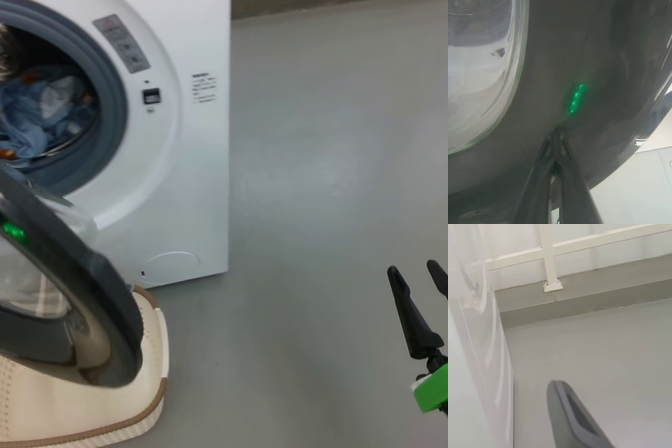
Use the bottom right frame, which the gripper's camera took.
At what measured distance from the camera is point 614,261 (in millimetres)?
1303

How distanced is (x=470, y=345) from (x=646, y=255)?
101.0 cm

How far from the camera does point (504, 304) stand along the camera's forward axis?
1.139m

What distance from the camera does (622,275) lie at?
122.2cm

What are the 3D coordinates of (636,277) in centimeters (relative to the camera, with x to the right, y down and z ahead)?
(24.9, -20.1, 119.2)

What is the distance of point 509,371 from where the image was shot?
81.8 centimetres

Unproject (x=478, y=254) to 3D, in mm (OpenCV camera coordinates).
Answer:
(-163, -166, 632)

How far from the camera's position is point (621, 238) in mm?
1194

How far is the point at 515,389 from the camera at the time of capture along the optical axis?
847 millimetres

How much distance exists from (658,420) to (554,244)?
2.297 feet

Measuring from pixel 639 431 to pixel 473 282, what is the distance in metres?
0.451

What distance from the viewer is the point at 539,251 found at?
3.790 feet

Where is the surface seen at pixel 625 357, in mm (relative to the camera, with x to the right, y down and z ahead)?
(167, 59, 923)

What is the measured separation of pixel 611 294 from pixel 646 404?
1.567ft

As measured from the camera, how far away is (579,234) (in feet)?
3.948

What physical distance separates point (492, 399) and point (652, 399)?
395mm

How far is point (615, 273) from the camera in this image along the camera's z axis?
1.236 meters

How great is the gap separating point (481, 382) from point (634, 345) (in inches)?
22.93

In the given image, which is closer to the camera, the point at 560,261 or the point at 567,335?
the point at 567,335
